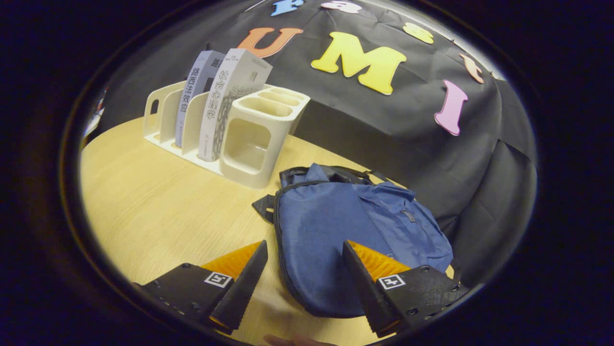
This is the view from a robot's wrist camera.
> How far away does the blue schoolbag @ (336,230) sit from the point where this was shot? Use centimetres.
Roughly 19.2 centimetres.
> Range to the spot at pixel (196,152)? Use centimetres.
That's 24.3 centimetres.
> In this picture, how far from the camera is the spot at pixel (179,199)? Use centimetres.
Approximately 16.1 centimetres.
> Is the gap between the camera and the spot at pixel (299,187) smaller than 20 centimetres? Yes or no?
no
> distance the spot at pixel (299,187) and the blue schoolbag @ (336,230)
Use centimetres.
approx 10.0 centimetres
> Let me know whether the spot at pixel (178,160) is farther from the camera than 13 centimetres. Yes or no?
yes
